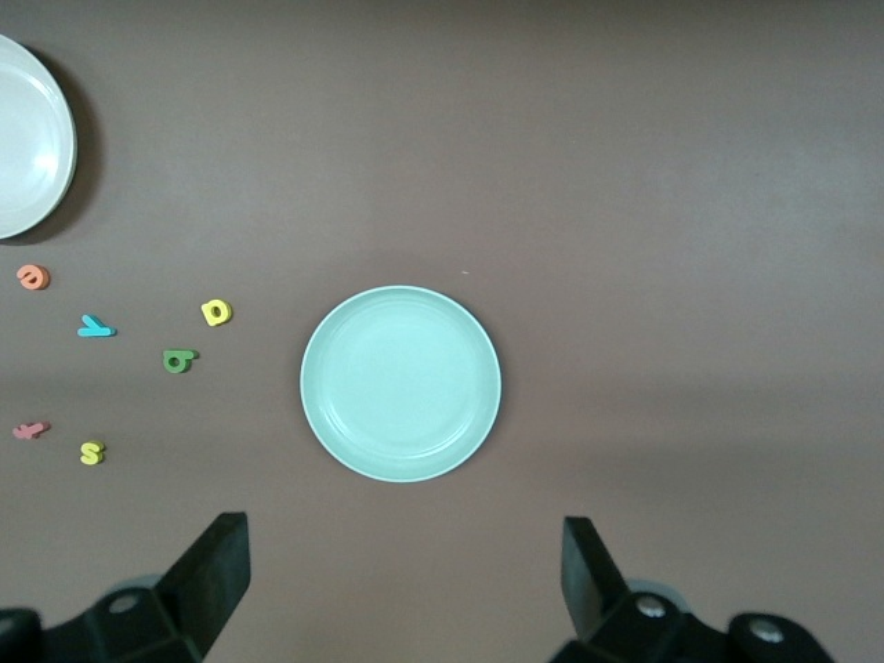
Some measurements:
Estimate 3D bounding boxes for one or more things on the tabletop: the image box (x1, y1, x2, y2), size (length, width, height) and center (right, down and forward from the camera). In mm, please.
- turquoise plate: [301, 286, 501, 482]; [195, 194, 19]; [-42, 54, 544] mm

